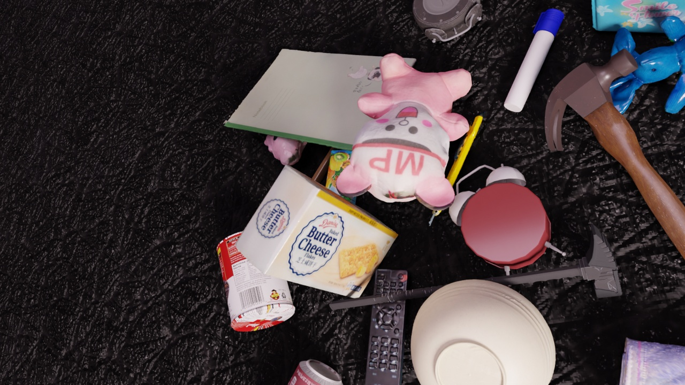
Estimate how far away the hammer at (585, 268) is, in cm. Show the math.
Edge pixels: (328, 305), (621, 292)
True size across the line of sight ≈ 32.9 cm
Size in pixels = √((621 − 328)² + (305 − 292)²) = 293 px
Focal length ≈ 490 px
Distance = focal length × true size ÷ size in pixels = 490 × 32.9 ÷ 293 = 55.0 cm
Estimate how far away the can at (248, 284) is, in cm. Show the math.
Edge pixels: (240, 232), (258, 330)
True size across the line of sight ≈ 13.9 cm
Size in pixels = √((258 − 240)² + (330 − 232)²) = 100 px
Distance = focal length × true size ÷ size in pixels = 490 × 13.9 ÷ 100 = 68.1 cm
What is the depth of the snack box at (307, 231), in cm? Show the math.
Edge pixels: (256, 209), (370, 279)
True size across the line of sight ≈ 15.8 cm
Size in pixels = √((370 − 256)² + (279 − 209)²) = 134 px
Distance = focal length × true size ÷ size in pixels = 490 × 15.8 ÷ 134 = 57.8 cm
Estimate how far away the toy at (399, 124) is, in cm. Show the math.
Edge pixels: (410, 66), (383, 201)
True size across the line of sight ≈ 17.1 cm
Size in pixels = √((410 − 383)² + (201 − 66)²) = 138 px
Distance = focal length × true size ÷ size in pixels = 490 × 17.1 ÷ 138 = 60.7 cm
